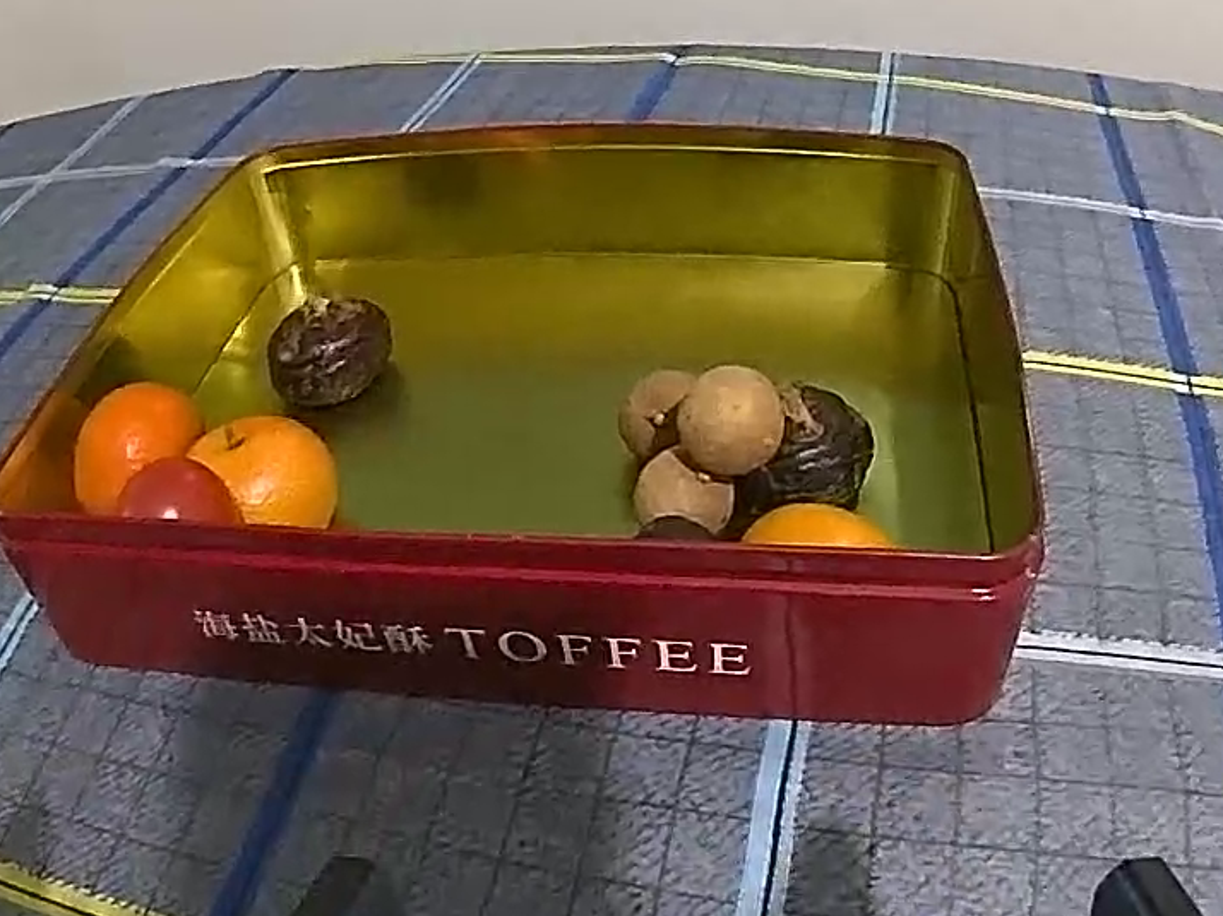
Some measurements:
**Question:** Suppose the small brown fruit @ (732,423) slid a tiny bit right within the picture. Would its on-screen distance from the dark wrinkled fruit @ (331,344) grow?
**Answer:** Yes.

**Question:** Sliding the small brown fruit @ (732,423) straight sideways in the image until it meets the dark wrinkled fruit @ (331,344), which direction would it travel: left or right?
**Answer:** Left.

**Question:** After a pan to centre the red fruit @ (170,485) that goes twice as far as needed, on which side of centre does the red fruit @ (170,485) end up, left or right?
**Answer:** Right.

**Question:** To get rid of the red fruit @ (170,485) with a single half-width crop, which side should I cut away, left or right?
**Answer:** Left.

